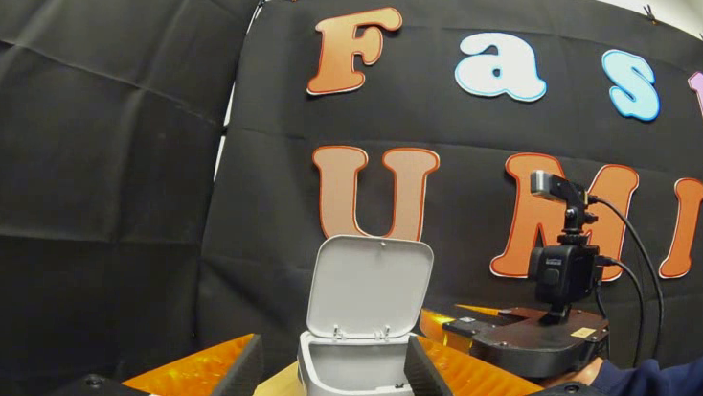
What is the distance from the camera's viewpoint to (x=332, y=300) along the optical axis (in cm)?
49.8

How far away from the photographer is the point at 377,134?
32.22 inches

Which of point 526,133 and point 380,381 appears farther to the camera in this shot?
point 526,133

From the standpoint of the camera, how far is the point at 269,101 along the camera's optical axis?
0.922 meters

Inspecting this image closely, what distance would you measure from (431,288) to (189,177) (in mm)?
754

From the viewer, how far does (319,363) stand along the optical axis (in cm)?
50.7

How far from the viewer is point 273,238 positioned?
0.863 meters

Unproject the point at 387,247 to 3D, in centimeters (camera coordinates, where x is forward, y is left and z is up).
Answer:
(51.4, -6.2, -9.6)

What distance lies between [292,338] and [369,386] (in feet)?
1.373

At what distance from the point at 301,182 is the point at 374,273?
45.8cm

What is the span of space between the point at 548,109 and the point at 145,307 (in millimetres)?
1223

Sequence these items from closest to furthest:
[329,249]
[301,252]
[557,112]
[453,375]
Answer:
[453,375]
[329,249]
[557,112]
[301,252]

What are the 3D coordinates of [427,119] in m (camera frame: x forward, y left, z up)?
(0.777, -0.205, 0.237)

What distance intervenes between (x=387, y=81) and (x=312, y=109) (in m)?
0.248

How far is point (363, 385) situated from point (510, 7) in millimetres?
1280

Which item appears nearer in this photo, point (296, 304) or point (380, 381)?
point (380, 381)

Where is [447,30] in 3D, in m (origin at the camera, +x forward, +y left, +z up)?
(0.795, -0.310, 0.592)

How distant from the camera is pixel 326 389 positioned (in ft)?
1.009

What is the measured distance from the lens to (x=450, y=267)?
2.380 ft

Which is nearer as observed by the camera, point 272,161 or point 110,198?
point 110,198

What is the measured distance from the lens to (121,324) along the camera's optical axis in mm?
548

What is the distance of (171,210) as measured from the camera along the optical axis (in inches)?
29.18

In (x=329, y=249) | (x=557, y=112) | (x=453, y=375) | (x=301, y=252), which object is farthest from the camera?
(x=301, y=252)
